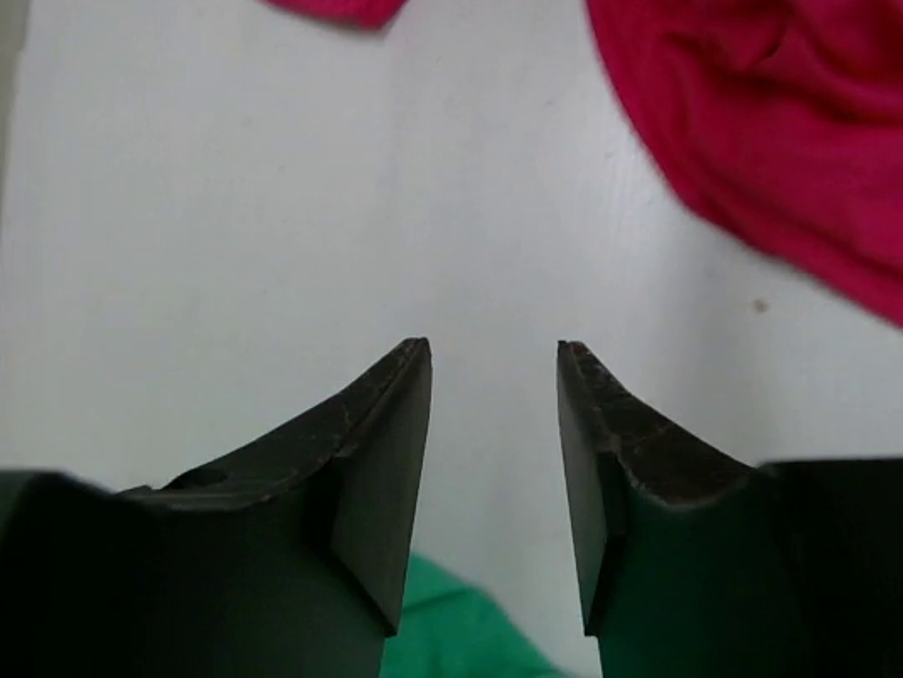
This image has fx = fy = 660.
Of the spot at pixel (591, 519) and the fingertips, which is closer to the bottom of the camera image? the spot at pixel (591, 519)
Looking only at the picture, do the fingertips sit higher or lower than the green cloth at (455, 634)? higher
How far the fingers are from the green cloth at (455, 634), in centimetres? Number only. 21.3
